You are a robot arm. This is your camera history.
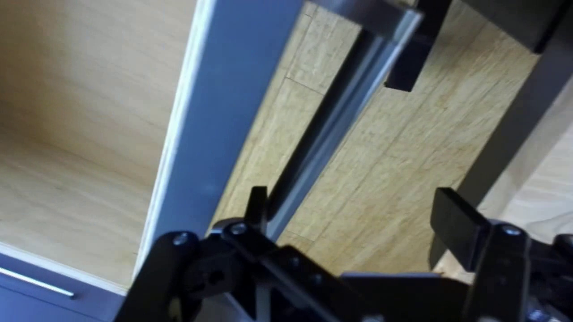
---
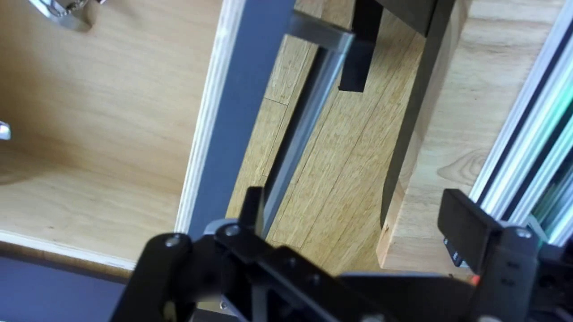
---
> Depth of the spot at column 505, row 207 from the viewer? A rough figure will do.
Roughly 13 in.
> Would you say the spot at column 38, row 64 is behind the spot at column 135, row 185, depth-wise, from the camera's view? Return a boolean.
False
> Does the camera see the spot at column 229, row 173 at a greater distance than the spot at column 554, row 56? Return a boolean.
False
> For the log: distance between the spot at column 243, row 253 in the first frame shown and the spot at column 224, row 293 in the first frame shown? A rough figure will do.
Roughly 1 in.
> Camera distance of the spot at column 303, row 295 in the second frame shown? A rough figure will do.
Roughly 3 in.
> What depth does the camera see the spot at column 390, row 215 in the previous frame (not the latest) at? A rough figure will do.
Roughly 50 in.
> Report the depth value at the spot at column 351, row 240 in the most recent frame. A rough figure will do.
Roughly 55 in.
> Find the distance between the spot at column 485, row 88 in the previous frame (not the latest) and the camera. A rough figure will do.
Roughly 37 in.
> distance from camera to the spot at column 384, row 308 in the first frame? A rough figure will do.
Roughly 3 in.
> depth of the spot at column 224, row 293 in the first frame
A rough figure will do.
Roughly 5 in.
